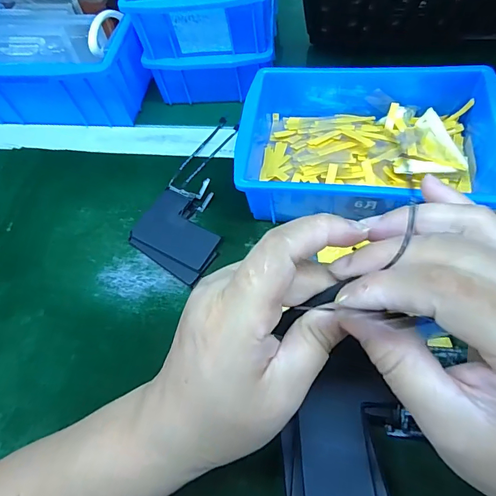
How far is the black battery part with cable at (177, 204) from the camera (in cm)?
37.3
